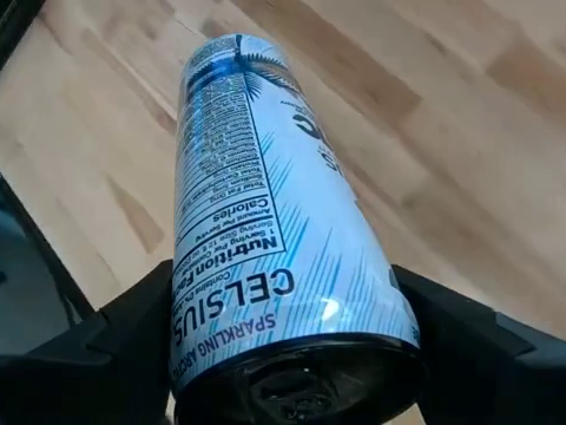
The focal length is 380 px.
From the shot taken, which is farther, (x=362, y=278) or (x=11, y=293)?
(x=11, y=293)

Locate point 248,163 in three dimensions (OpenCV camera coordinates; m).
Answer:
(-0.009, -0.012, 0.096)

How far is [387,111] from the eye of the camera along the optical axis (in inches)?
13.72

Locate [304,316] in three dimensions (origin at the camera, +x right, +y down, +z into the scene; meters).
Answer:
(0.004, 0.018, 0.066)

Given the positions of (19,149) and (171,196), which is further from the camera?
(19,149)

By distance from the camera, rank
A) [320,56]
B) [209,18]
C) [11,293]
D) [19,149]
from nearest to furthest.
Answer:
[320,56] → [209,18] → [19,149] → [11,293]

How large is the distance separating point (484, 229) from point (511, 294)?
0.179 ft

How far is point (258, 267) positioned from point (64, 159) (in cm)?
48.0

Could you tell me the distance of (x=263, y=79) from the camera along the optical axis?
0.420 feet

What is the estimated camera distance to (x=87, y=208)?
1.466 feet

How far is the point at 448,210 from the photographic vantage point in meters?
0.330

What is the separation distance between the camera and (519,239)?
0.314 m

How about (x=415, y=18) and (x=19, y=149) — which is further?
(x=19, y=149)

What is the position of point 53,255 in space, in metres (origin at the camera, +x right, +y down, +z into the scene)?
(-0.288, 0.054, 0.459)

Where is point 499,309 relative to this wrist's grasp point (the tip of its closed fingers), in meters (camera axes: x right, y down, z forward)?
(0.169, 0.059, 0.206)

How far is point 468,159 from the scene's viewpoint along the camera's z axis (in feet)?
1.075

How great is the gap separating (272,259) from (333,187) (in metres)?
0.029

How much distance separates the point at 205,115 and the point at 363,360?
0.278 feet

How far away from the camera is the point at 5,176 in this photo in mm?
494

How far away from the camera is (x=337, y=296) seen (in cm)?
7.0

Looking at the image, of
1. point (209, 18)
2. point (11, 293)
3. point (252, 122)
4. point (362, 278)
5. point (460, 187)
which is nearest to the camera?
point (362, 278)

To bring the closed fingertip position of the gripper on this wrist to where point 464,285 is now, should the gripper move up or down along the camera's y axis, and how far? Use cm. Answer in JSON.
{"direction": "down", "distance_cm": 4.1}

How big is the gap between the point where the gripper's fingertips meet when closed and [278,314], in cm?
4.3

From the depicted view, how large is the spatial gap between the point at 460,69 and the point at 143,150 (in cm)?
32.7

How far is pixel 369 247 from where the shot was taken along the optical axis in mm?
84

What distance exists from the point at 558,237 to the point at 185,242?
319 mm

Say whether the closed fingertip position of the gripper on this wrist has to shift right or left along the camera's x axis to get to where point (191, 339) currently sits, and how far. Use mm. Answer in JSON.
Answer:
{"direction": "left", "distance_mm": 21}
